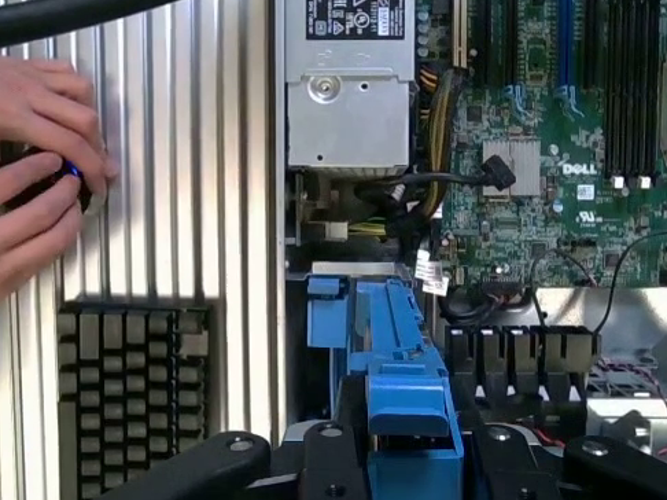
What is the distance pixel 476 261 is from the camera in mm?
425

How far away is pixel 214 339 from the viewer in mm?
463

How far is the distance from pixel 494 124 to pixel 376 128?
0.177 m

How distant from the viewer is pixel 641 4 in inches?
15.55

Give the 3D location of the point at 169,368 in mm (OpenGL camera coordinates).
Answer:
(-130, -94, -437)

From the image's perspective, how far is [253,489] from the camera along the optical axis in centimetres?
9.8

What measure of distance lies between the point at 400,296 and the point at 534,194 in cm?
25.1

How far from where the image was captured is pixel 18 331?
0.482m

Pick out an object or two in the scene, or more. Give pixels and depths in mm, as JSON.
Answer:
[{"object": "motherboard", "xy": [570, 114], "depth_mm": 411}]

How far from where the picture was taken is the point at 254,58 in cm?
44.4

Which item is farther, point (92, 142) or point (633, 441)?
point (92, 142)

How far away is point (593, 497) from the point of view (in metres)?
0.097

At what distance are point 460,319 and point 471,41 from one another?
0.215 meters

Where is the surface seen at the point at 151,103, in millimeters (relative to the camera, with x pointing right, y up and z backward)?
(-152, 123, -458)

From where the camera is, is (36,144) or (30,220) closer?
(30,220)

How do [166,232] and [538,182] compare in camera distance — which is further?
[166,232]

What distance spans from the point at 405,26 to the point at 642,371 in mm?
312

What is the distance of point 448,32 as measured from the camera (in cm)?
41.1
